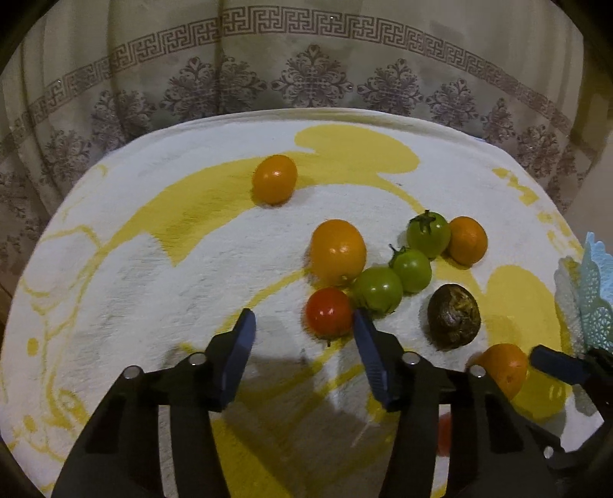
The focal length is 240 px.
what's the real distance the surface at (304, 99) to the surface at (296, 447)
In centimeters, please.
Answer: It's about 45.4 cm.
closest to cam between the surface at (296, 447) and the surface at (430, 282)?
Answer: Should be the surface at (296, 447).
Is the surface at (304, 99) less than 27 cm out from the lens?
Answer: no
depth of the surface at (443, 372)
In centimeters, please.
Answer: Maybe 6.8 cm.
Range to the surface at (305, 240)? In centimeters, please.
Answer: The surface at (305, 240) sits about 16.7 cm away.
